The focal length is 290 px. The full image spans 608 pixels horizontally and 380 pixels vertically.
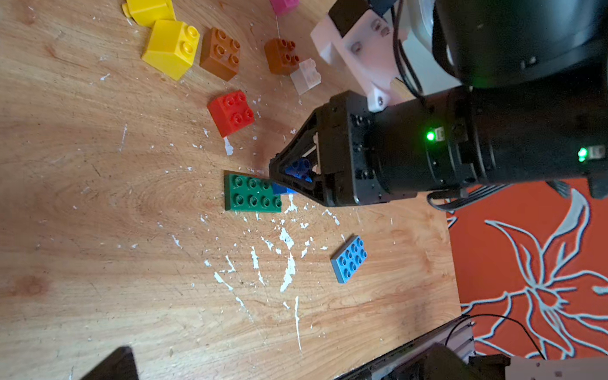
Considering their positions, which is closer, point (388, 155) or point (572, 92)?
point (572, 92)

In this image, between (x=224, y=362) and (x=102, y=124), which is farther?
(x=224, y=362)

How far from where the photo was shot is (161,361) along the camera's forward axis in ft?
0.655

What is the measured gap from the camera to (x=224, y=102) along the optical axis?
257 millimetres

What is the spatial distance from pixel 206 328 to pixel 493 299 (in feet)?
2.313

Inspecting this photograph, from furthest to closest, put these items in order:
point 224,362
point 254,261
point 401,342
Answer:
1. point 401,342
2. point 254,261
3. point 224,362

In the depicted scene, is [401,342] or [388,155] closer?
[388,155]

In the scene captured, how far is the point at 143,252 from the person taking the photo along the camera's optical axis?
0.203m

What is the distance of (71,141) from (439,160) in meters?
0.234

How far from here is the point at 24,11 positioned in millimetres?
174

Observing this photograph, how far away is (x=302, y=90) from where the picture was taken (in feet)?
1.221

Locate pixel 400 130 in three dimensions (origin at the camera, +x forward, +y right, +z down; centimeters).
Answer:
(18.7, 5.9, -3.5)

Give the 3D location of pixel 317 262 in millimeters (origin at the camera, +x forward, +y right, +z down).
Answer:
(347, 14, 80)

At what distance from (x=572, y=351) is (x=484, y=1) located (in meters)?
0.771

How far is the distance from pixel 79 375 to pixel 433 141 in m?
0.248

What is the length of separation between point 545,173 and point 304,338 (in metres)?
0.247

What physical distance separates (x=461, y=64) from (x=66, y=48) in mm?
244

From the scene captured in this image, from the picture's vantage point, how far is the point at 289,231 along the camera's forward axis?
0.322 meters

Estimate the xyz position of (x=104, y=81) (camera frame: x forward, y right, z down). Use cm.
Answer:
(20.4, -14.7, -7.5)

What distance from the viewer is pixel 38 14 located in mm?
179

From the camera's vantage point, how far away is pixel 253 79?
0.321m

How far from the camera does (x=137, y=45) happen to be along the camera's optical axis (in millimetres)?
227

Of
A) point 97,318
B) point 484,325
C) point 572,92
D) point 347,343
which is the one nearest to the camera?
point 572,92
